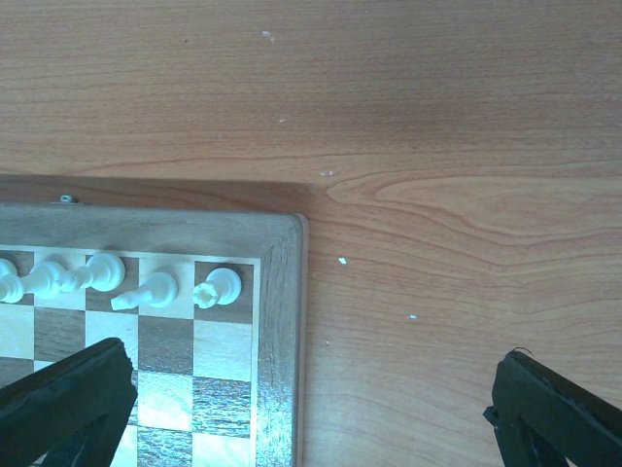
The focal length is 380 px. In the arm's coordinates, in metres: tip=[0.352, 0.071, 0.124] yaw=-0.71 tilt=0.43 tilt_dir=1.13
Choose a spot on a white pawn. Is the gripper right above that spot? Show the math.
White pawn: pixel (221, 289)
Where the gripper would land: (342, 288)
Offset right in the image ≈ -0.053 m
Offset up in the image ≈ 0.005 m
Image right, in the arm's axes = (cos(yaw), sin(yaw)) = (cos(-0.71), sin(-0.71)) = (0.758, -0.652)
Image up, in the arm's axes = (-sin(yaw), cos(yaw)) = (0.652, 0.758)
Move = offset right * image right + offset up * image up = -0.053 * (0.758, -0.652) + 0.005 * (0.652, 0.758) = (-0.037, 0.038) m
Target = tip + move = (0.352, 0.071) + (-0.037, 0.038) = (0.315, 0.109) m
Length of the move = sqrt((-0.037)^2 + 0.038^2) = 0.053 m
Lined up (within 0.02 m)? 0.053 >= 0.02, so no
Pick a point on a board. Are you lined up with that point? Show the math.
Board: pixel (217, 377)
Where the gripper would land: (342, 288)
Offset right in the image ≈ -0.062 m
Offset up in the image ≈ -0.043 m
Image right, in the arm's axes = (cos(yaw), sin(yaw)) = (cos(-0.71), sin(-0.71)) = (0.758, -0.652)
Image up, in the arm's axes = (-sin(yaw), cos(yaw)) = (0.652, 0.758)
Move = offset right * image right + offset up * image up = -0.062 * (0.758, -0.652) + (-0.043) * (0.652, 0.758) = (-0.075, 0.008) m
Target = tip + move = (0.352, 0.071) + (-0.075, 0.008) = (0.277, 0.079) m
Length of the move = sqrt((-0.075)^2 + 0.008^2) = 0.075 m
Lined up (within 0.02 m)? 0.075 >= 0.02, so no
